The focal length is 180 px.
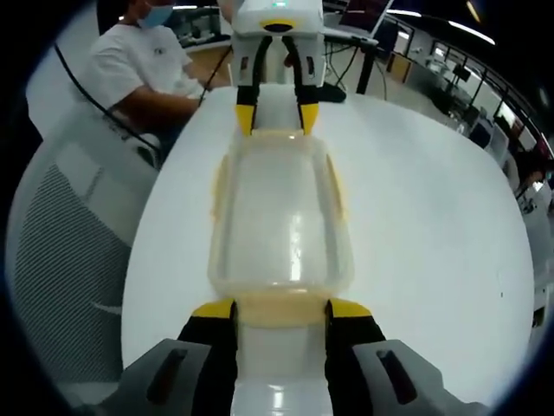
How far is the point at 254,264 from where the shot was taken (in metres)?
0.134

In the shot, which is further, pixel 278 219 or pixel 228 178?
pixel 228 178

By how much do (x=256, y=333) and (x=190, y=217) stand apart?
5.08 inches

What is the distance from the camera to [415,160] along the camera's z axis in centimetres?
23.9

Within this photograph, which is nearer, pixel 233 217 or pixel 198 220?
pixel 233 217

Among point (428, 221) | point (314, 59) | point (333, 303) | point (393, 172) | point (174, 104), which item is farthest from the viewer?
point (174, 104)

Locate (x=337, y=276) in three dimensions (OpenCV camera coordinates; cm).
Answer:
(4.4, 4.8, 13.2)

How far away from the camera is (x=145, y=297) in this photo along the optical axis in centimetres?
13.0

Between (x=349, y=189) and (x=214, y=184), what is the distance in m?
0.153

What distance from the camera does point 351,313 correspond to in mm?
84

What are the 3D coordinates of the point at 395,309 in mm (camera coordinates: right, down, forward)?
(111, 93, 134)

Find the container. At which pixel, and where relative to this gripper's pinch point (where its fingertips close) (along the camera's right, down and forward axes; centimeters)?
[281, 217], offset (-1.0, -5.3, 2.5)

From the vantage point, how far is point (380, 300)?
0.140m

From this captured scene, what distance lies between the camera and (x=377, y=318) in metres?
0.131

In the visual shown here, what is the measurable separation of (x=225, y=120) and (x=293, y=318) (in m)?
0.287

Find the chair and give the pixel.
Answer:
(61, 251)

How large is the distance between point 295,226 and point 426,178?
24.2cm

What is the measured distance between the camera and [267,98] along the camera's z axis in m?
0.302

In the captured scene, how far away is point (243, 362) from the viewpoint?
112 mm

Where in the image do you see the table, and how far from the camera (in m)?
(433, 217), 0.186 m

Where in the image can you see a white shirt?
(138, 69)
